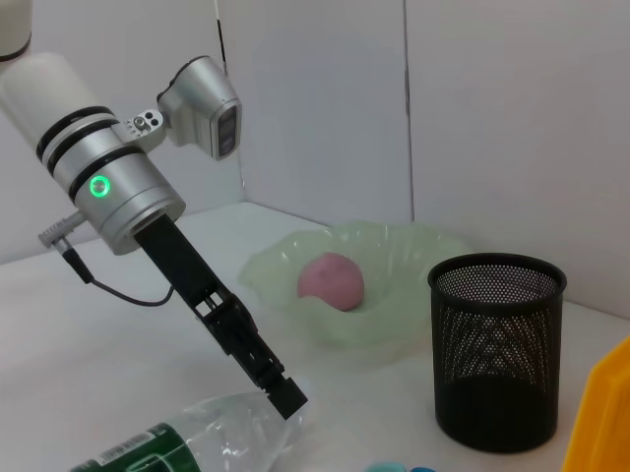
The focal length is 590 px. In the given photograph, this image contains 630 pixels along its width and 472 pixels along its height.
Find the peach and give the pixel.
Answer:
[332,280]

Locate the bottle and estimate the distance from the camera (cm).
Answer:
[188,443], 34.3 cm

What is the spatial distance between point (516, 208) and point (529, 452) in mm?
265

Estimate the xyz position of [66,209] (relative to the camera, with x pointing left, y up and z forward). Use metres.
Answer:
(0.360, 0.039, 0.848)

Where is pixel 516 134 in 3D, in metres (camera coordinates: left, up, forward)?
(-0.178, 0.094, 0.547)

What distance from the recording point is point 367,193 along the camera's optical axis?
0.742 metres

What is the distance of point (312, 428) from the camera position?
0.412 meters

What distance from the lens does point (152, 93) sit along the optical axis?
34.57 inches

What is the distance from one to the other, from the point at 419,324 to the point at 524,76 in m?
0.236

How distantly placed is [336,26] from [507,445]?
0.507m

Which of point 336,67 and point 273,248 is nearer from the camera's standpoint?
point 273,248

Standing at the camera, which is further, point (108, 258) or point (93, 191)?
point (108, 258)

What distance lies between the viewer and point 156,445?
1.071ft

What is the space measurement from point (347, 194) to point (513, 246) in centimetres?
24.9

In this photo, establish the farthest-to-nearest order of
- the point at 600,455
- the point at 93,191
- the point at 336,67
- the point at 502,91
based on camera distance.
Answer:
the point at 336,67
the point at 502,91
the point at 93,191
the point at 600,455

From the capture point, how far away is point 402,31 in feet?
2.029

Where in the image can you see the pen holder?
(497, 344)

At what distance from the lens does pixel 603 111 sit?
479mm

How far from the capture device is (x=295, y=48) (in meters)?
0.771

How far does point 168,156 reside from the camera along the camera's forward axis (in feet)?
3.009

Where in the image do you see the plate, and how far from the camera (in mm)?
(394,315), 503 mm
